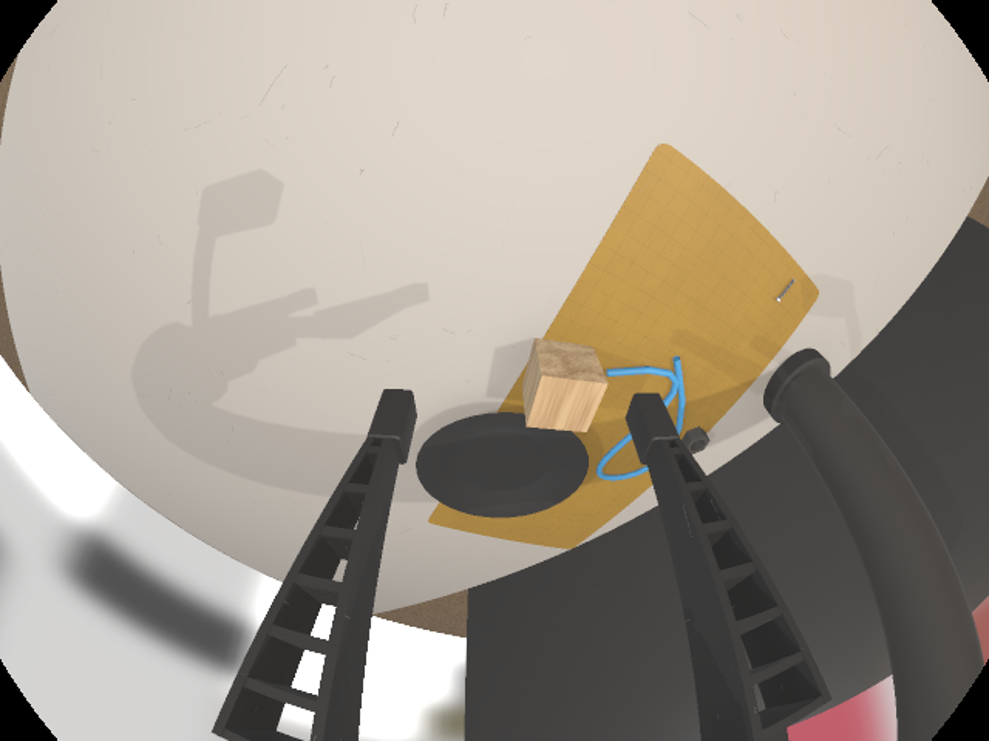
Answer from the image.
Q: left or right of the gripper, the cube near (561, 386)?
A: right
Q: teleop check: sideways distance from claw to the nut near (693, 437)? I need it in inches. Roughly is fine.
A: right: 8 inches
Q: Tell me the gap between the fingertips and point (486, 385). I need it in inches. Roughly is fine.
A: 7 inches
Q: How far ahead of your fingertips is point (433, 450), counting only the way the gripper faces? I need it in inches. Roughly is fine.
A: 5 inches
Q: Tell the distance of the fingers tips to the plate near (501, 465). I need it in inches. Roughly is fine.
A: 10 inches
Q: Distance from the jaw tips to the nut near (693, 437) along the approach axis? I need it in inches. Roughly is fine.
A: 5 inches
